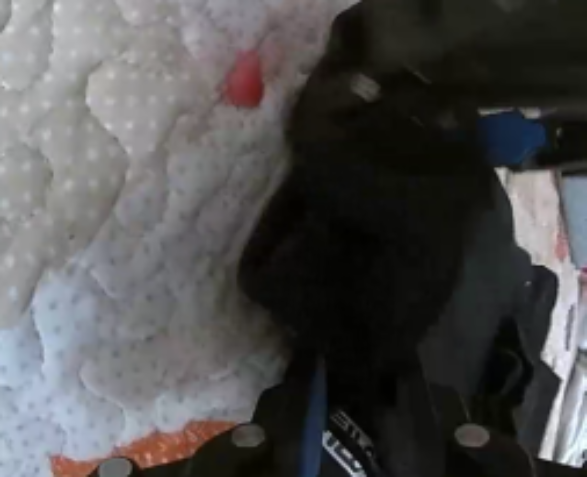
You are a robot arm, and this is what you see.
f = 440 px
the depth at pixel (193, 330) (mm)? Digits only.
115
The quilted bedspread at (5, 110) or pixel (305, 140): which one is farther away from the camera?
pixel (305, 140)
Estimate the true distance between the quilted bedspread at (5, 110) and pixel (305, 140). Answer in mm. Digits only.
86
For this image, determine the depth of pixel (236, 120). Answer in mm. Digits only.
121
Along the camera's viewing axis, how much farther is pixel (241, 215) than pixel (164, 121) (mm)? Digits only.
21
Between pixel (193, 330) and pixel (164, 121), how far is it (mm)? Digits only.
54
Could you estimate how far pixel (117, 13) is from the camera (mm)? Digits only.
91
